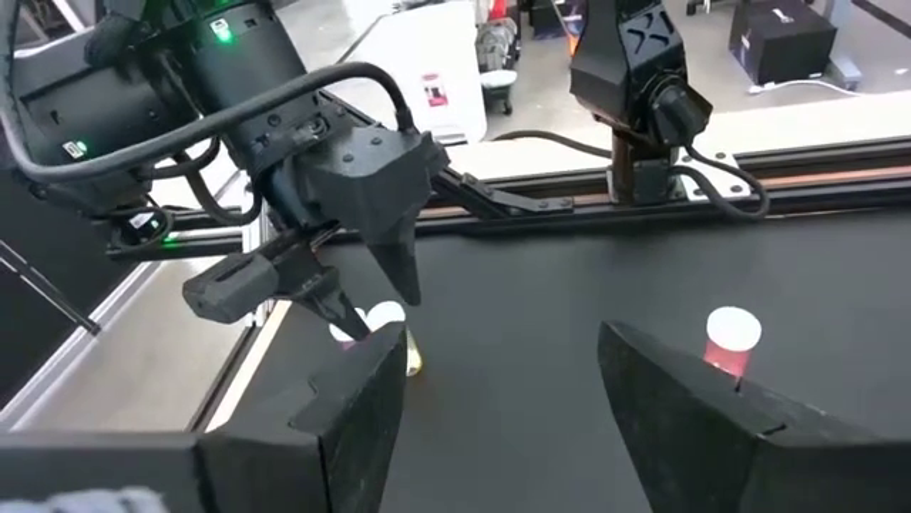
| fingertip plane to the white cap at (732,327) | 13.3 cm |
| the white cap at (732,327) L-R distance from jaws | 14.4 cm to the right |
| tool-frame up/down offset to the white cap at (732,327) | 7.1 cm down |
